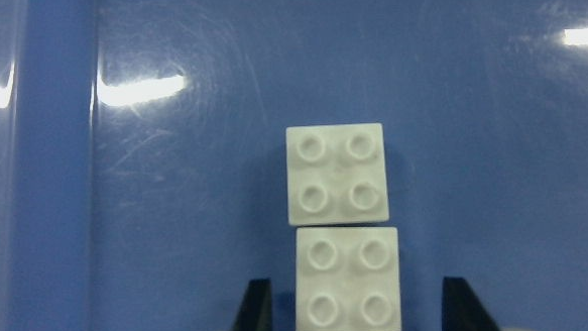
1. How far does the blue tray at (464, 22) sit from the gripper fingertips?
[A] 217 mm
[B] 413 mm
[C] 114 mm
C
